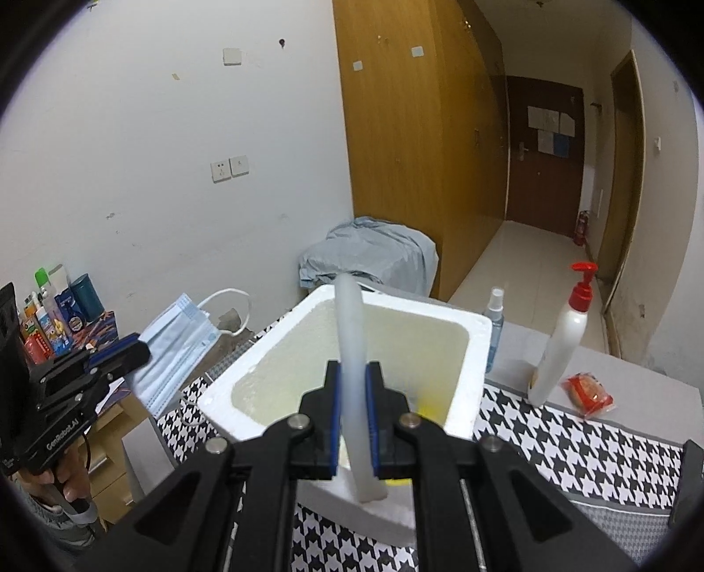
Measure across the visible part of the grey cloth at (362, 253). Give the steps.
Actual size ~ 69.8 cm
Endpoints: (306, 250), (438, 258)
Apparent size = sqrt((438 - 306)**2 + (258 - 250)**2) = 132 px
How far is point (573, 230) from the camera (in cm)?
258.8
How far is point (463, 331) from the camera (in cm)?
20.7
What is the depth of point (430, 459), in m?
0.06
